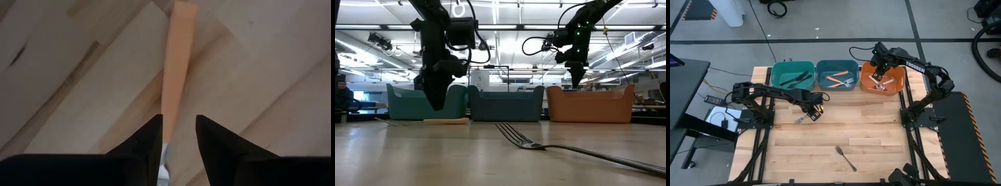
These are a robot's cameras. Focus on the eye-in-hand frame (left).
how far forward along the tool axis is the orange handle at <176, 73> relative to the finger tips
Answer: 2.9 cm
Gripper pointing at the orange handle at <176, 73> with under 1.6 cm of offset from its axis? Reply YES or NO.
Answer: NO
